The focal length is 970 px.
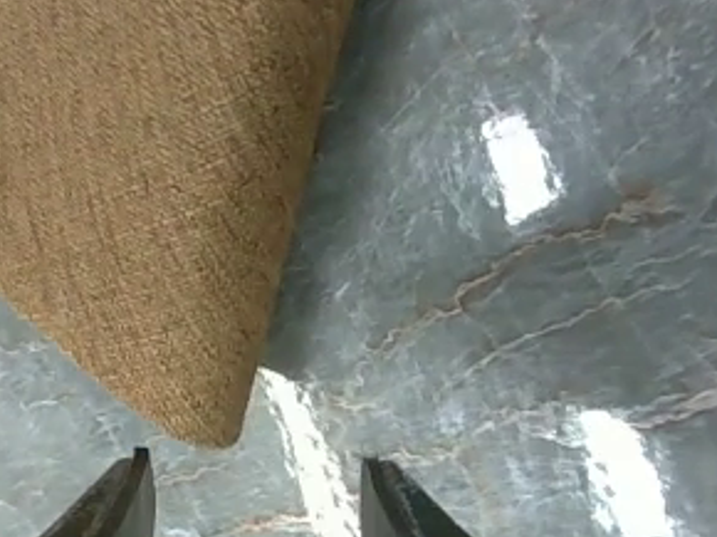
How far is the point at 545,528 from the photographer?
0.172 m

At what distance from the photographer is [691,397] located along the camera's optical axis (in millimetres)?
154

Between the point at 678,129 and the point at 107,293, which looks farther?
the point at 107,293

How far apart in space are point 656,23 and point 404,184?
0.047 m

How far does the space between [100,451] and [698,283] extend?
14.0cm

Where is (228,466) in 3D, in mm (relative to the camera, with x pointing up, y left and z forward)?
(-43, 28, 205)

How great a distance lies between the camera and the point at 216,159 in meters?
0.159

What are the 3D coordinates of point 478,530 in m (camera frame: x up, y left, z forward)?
(-0.049, -0.022, 0.179)

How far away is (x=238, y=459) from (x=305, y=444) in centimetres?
1.8

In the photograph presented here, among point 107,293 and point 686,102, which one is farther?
point 107,293

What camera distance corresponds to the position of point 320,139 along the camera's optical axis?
173mm

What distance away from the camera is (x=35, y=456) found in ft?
0.772

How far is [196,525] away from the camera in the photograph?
0.214 meters

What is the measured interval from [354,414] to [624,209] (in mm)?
64

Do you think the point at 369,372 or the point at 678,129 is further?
the point at 369,372

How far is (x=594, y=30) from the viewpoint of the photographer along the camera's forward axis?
147 millimetres

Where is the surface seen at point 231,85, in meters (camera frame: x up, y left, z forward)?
(0.029, 0.020, 0.155)

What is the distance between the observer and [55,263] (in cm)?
18.0

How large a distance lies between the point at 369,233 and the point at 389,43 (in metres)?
0.033

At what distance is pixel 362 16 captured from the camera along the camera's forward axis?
0.535 ft

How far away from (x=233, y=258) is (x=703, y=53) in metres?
0.077
